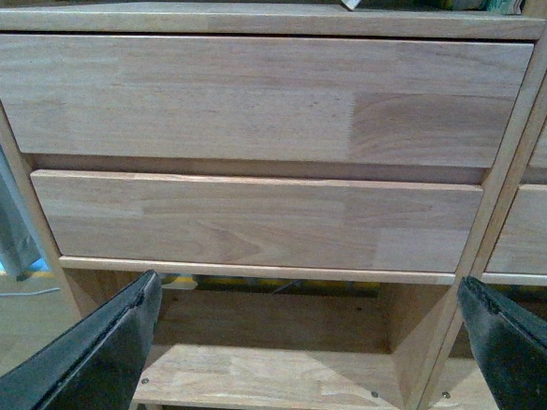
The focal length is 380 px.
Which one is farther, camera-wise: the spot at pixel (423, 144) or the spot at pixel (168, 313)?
The spot at pixel (168, 313).
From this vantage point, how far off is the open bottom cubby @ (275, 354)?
792 millimetres.
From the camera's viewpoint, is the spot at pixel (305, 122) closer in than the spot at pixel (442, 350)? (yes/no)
Yes.
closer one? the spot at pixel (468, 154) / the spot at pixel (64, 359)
The spot at pixel (64, 359).
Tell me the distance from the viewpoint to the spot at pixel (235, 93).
385 millimetres.
